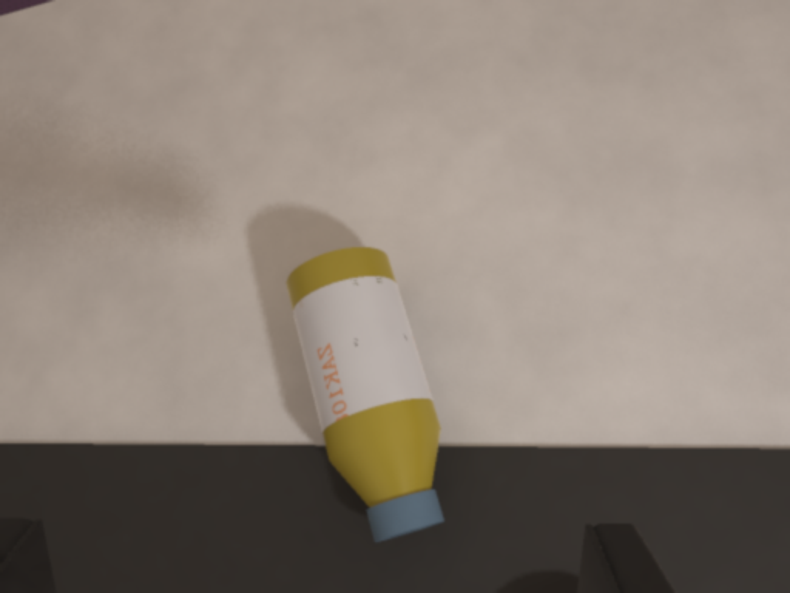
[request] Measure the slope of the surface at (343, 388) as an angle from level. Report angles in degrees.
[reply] 20
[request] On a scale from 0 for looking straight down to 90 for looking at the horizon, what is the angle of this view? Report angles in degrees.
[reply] 20
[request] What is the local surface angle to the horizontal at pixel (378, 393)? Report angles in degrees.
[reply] 12
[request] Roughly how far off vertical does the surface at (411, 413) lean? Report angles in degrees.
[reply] 51
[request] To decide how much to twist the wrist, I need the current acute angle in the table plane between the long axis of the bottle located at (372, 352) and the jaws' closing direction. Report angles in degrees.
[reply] 74
